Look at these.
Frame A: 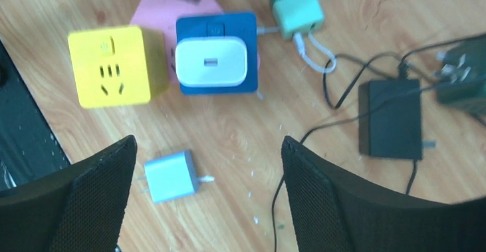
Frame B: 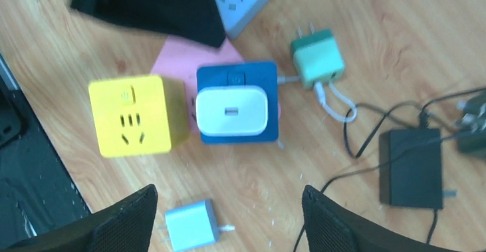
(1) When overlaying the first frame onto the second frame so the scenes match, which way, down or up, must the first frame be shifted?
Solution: down
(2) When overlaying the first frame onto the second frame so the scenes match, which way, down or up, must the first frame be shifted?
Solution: down
